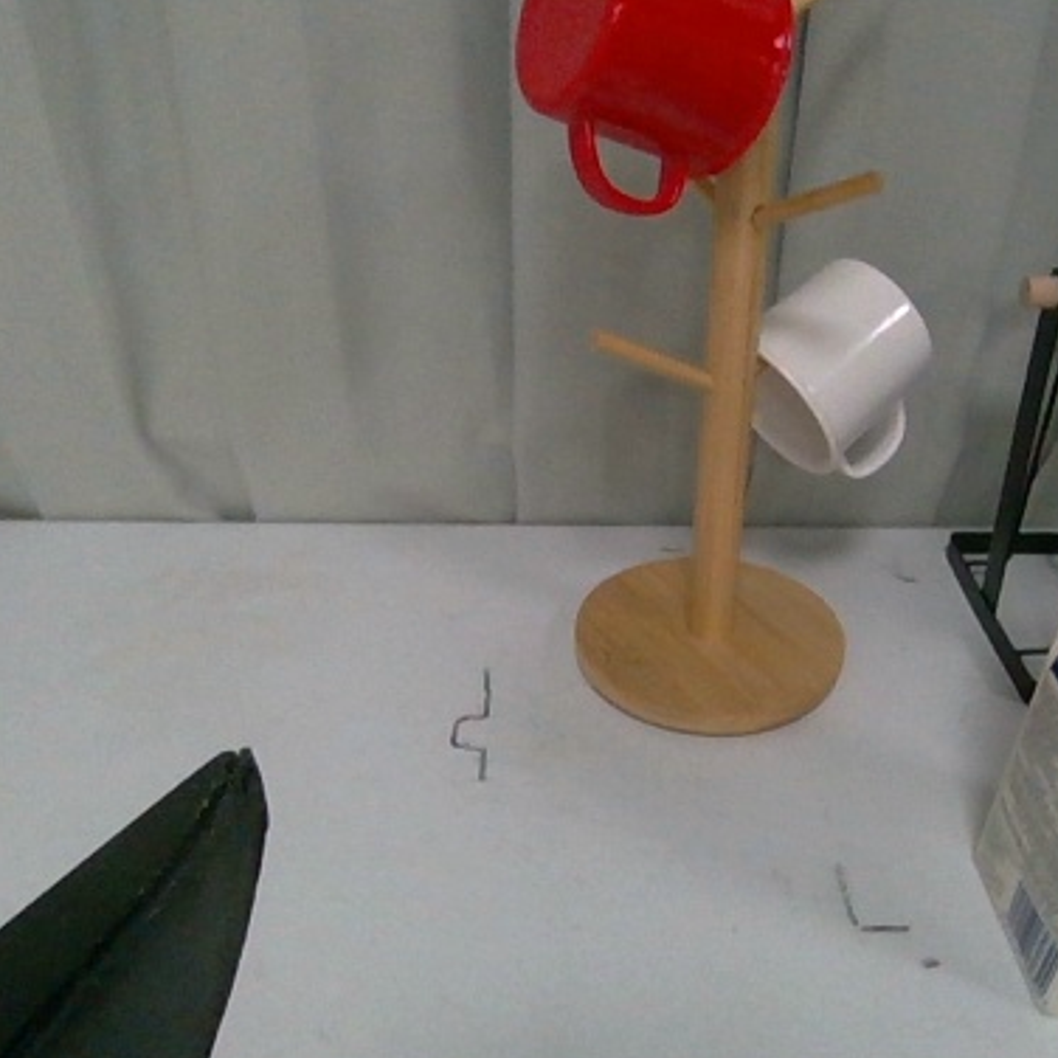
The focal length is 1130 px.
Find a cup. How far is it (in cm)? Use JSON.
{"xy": [845, 341], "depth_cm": 45.1}
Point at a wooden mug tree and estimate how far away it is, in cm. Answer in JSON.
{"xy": [702, 642], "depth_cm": 51.3}
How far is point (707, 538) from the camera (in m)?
0.48
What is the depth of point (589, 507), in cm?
60.9
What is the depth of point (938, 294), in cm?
52.4
